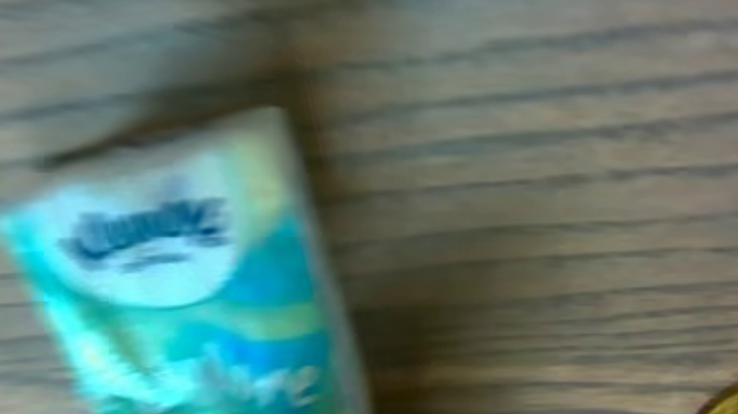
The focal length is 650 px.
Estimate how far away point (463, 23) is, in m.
0.118
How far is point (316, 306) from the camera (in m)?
0.111
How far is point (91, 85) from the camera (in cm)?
12.1
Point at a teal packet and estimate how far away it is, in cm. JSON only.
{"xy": [161, 240], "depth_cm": 10.6}
